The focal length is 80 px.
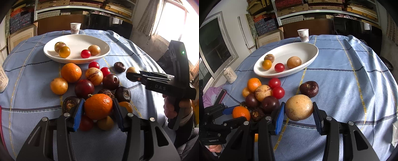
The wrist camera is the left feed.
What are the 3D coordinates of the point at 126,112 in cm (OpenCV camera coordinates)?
(3.3, 3.6, 8.1)

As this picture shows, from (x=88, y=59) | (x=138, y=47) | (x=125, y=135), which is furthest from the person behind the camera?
(x=138, y=47)

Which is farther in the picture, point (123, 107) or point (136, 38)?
point (136, 38)

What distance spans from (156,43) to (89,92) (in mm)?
1595

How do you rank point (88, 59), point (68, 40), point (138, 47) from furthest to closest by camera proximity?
point (138, 47) > point (68, 40) > point (88, 59)

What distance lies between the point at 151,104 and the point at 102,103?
159 millimetres

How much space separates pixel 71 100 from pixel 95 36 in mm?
477

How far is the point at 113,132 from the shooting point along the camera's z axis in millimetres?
116

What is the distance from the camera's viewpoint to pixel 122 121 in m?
0.07

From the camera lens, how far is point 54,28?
2.791 ft

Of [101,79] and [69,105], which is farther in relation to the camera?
[101,79]

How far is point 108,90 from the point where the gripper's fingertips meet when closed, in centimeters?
3.7

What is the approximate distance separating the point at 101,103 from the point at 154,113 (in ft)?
0.52

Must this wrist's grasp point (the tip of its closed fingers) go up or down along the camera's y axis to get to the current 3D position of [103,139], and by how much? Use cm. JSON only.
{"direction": "down", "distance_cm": 6.6}

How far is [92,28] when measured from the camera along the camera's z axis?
104.7 cm

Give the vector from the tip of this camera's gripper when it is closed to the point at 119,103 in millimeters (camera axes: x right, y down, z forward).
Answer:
(40, 7, 7)

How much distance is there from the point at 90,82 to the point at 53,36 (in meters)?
0.47

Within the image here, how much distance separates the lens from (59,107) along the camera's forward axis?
0.13 meters

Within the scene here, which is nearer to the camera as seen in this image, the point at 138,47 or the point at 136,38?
the point at 138,47

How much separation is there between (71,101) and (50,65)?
0.504 feet

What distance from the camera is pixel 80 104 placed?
100 mm

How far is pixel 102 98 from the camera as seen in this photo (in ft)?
0.35

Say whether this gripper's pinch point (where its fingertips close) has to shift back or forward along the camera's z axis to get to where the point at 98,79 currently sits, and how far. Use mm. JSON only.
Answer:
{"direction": "forward", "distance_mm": 30}

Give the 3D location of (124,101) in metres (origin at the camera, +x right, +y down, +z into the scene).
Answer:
(0.051, 0.040, 0.142)

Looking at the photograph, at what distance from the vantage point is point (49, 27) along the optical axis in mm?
787

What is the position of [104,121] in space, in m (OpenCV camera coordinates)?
(0.010, 0.064, 0.109)

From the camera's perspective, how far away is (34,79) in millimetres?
155
